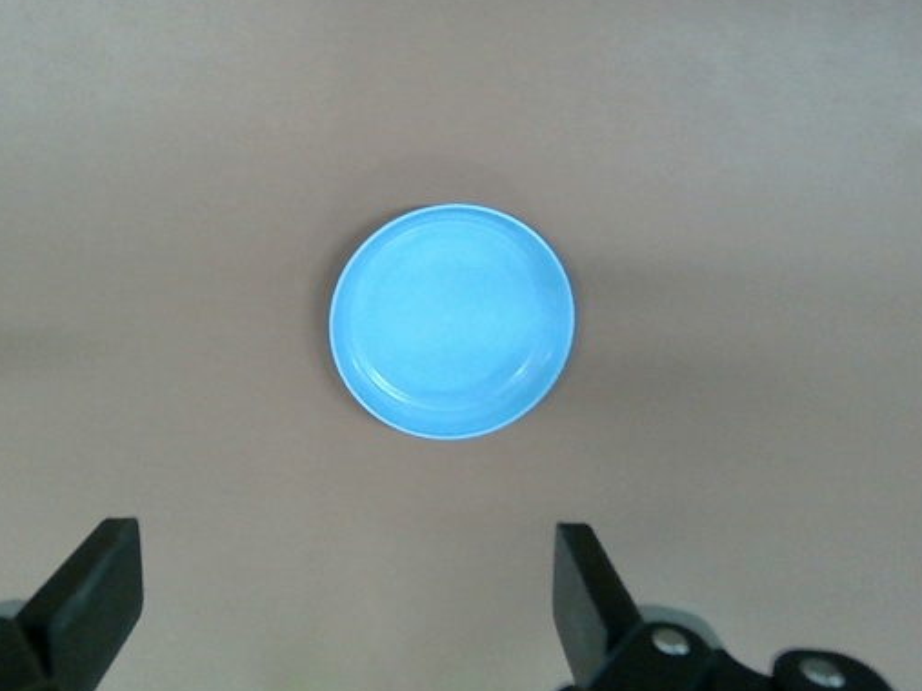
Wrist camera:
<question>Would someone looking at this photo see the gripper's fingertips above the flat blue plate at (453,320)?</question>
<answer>no</answer>
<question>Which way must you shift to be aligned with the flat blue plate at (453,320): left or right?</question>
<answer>right</answer>
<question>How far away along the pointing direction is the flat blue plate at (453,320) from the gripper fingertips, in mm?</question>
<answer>419 millimetres</answer>
